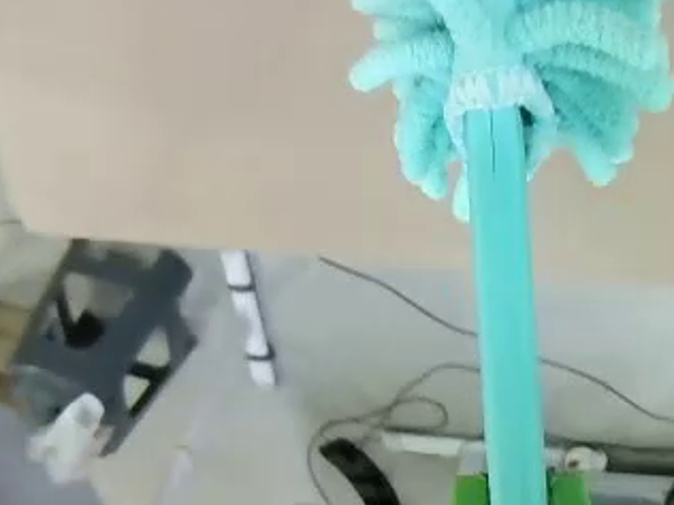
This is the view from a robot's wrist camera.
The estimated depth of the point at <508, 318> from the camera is 0.12m.
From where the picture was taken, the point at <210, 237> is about 0.58m away.
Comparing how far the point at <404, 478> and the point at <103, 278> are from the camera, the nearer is the point at <103, 278>.
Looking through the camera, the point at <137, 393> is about 1.92m away.
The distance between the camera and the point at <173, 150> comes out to 0.54m.
